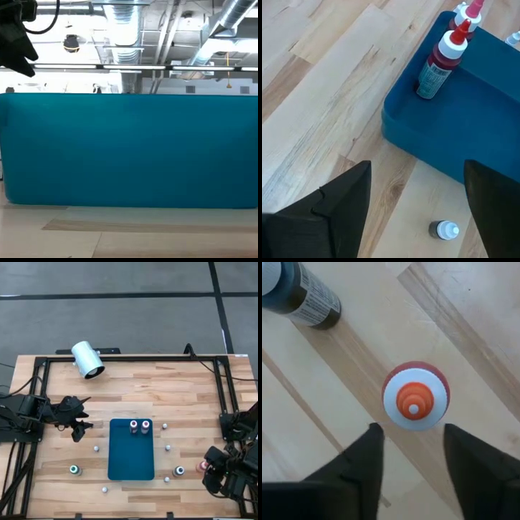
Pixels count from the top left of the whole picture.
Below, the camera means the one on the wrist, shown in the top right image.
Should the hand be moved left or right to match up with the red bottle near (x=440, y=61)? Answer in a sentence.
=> The red bottle near (x=440, y=61) lies to the gripper's right.
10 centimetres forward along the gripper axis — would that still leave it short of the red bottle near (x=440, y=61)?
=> yes
